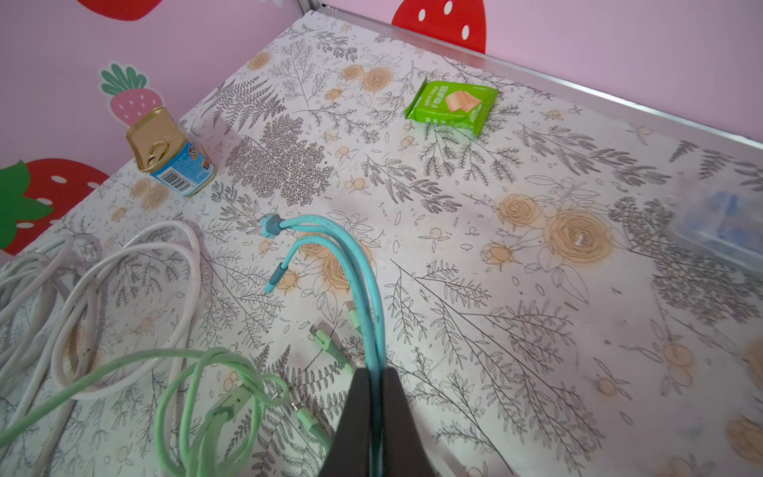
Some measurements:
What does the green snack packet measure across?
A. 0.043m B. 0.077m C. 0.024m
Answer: A.
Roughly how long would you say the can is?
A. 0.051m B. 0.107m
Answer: B.
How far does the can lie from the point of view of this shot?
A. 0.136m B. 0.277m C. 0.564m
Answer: B.
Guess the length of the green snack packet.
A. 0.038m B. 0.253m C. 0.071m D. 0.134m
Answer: C.
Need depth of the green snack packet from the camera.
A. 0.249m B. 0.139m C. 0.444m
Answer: A.
